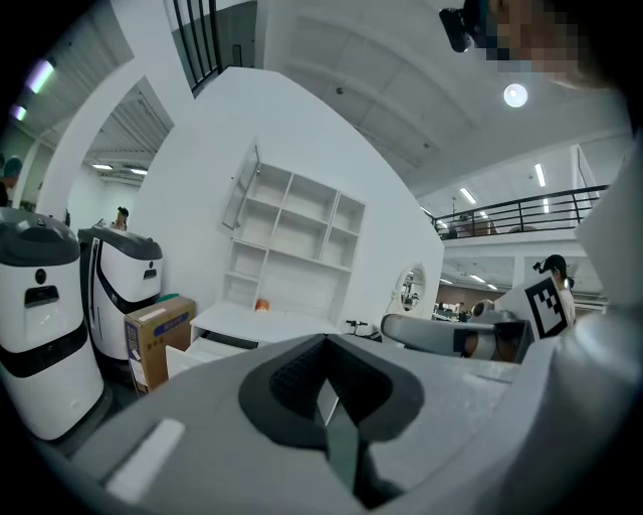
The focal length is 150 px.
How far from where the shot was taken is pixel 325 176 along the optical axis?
57.26 inches

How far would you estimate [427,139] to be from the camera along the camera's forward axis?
3701 mm

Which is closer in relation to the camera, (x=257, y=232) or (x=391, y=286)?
(x=257, y=232)

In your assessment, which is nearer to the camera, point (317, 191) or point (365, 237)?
point (317, 191)

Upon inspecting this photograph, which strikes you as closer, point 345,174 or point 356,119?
point 345,174

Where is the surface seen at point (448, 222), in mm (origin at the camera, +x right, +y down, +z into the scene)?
(4305, -1239, 4309)

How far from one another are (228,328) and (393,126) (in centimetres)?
594.4

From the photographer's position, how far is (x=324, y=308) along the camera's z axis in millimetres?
1468

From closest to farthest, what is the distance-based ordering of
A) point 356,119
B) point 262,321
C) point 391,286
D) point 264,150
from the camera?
point 262,321
point 264,150
point 391,286
point 356,119

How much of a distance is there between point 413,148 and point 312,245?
17.088 ft

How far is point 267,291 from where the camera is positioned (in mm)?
1284

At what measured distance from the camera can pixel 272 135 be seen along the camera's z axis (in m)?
1.26

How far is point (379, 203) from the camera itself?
168.6 centimetres

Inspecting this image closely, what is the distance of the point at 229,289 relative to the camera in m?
1.17

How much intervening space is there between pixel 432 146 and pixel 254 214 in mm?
6153

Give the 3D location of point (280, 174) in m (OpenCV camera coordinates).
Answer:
(-0.363, -0.709, 1.158)

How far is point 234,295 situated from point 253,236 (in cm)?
53.6

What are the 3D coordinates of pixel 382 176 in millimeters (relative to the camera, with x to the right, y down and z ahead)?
(741, -1044, 1722)

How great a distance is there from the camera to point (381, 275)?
1697 millimetres

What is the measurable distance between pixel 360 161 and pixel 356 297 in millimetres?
1581

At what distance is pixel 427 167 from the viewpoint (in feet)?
13.54

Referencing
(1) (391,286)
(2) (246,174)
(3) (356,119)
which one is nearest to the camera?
(2) (246,174)

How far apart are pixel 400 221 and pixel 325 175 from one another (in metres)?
1.10
